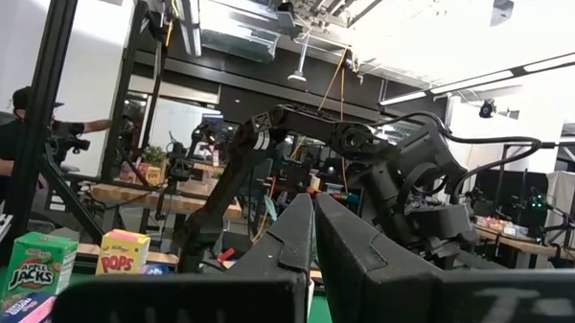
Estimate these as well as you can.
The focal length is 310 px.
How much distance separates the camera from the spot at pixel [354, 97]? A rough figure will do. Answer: The camera is 18 ft from the spot at pixel [354, 97].
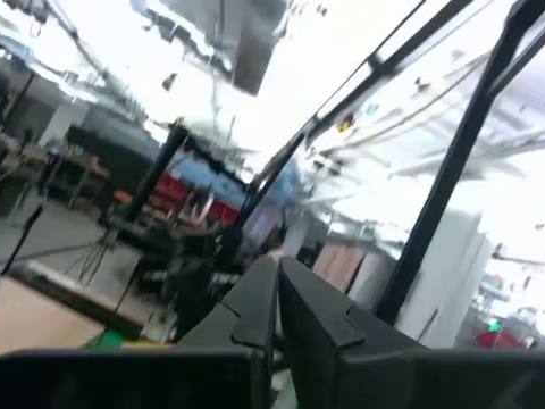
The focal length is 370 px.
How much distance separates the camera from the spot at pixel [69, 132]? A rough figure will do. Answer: The camera is 15 ft from the spot at pixel [69, 132].
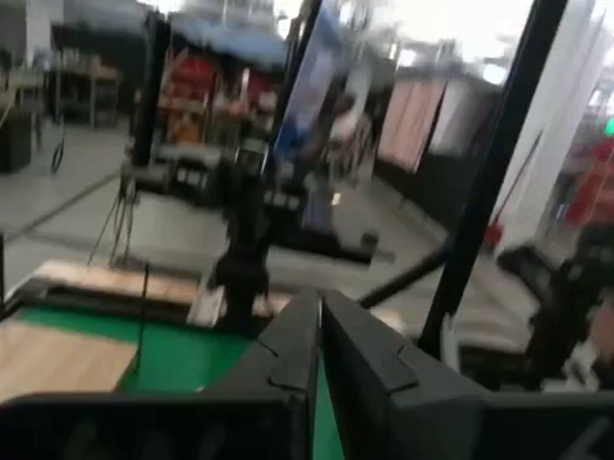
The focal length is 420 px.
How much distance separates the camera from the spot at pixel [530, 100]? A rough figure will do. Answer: The camera is 2 ft from the spot at pixel [530, 100].
